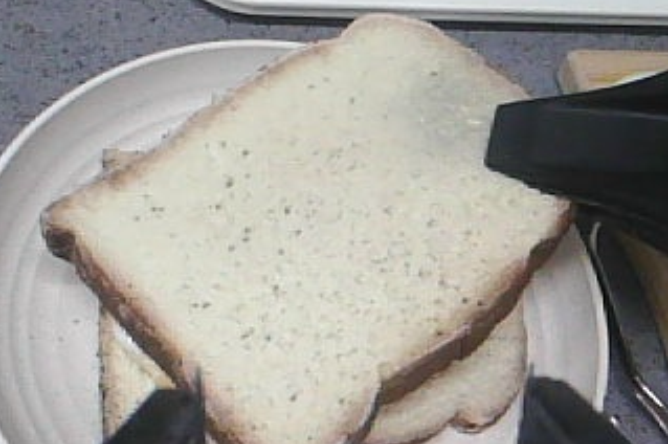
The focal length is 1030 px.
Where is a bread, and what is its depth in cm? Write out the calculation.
Pixel: (319, 243)
Edge pixels: (224, 97), (448, 360)
Apparent span = sqrt((448 - 224)^2 + (360 - 97)^2) = 345 px
Physical span ≈ 11.0 cm
Distance = focal length * physical span / apparent span = 1030 * 11.0 / 345 = 32.8 cm
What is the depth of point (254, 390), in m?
0.285
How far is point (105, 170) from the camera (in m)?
0.338
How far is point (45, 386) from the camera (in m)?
0.298
